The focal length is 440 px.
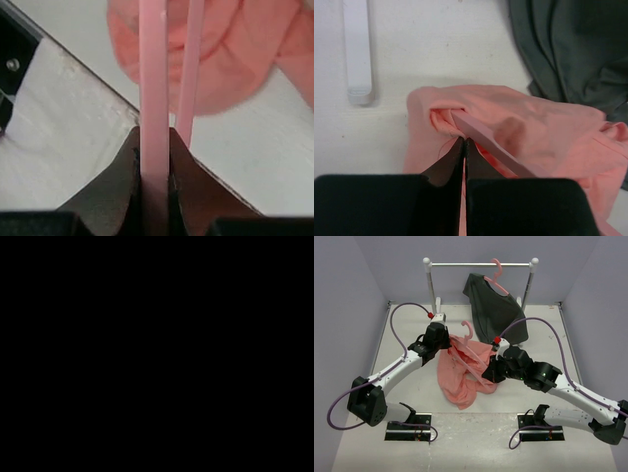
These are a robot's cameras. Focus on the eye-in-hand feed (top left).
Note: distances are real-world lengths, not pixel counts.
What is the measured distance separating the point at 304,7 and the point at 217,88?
0.309 ft

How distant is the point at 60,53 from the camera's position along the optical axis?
446mm

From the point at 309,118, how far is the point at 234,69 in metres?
0.07

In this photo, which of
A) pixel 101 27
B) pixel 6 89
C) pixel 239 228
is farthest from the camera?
pixel 6 89

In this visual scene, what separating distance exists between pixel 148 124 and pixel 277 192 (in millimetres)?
276

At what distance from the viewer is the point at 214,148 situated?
38.1 centimetres

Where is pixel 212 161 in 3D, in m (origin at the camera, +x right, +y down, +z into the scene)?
(0.048, 0.036, 0.383)

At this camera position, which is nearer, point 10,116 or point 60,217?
point 60,217

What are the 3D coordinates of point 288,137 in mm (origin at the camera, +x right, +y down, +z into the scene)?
(104, 15, 349)

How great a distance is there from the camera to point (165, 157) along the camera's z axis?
10.6cm

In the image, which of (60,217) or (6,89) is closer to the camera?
(60,217)

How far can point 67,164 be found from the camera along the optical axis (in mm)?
458

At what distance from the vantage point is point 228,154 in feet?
1.23

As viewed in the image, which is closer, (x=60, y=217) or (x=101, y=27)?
(x=60, y=217)

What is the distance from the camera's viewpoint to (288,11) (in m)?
0.33

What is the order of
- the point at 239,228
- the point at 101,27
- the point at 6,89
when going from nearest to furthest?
1. the point at 239,228
2. the point at 101,27
3. the point at 6,89

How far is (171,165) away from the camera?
111mm

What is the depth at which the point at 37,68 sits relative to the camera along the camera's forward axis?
0.46 meters

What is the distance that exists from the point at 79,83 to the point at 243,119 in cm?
17.0

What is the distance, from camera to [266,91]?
0.35 metres

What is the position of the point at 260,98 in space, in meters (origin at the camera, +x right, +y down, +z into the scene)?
(0.084, -0.016, 0.356)
